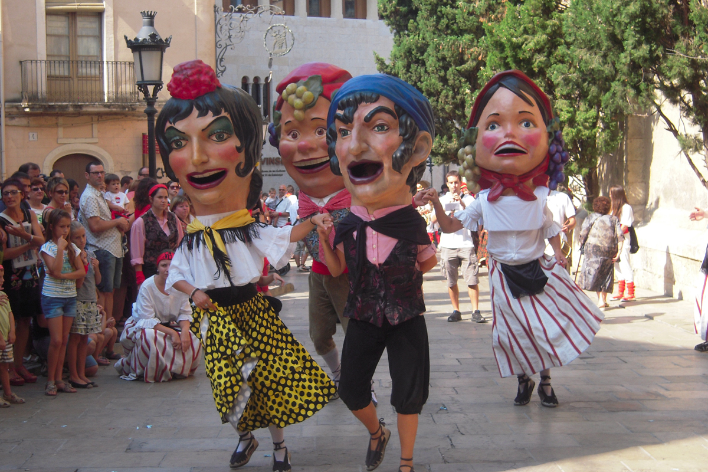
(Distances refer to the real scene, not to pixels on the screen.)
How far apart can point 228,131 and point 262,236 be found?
65cm

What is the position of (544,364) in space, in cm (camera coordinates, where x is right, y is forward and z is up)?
(131, 498, -88)

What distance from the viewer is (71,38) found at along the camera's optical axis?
1895 centimetres

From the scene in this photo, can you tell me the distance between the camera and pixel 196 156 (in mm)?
4102

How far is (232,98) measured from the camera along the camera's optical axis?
4254 millimetres

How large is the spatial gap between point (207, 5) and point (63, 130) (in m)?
5.17

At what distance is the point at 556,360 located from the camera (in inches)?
194

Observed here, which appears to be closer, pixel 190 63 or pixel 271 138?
pixel 190 63

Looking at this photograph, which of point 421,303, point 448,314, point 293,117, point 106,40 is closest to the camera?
point 421,303

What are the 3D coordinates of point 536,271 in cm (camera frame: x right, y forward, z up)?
(126, 500, -25)

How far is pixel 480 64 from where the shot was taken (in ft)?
59.2

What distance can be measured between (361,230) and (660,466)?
6.87ft

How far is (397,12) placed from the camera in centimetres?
2084

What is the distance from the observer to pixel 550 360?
16.3 ft

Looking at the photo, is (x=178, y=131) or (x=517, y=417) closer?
(x=178, y=131)

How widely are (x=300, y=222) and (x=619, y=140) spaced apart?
806 cm

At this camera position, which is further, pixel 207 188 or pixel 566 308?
pixel 566 308

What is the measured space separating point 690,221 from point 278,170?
2126 cm

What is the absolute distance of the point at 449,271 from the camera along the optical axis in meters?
8.76

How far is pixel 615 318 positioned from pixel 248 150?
5.96 metres

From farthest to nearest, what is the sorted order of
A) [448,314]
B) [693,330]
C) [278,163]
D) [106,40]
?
[278,163] > [106,40] > [448,314] > [693,330]

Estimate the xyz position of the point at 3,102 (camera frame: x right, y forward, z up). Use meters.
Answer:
(-8.88, 18.33, 3.39)

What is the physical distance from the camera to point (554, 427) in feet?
15.4
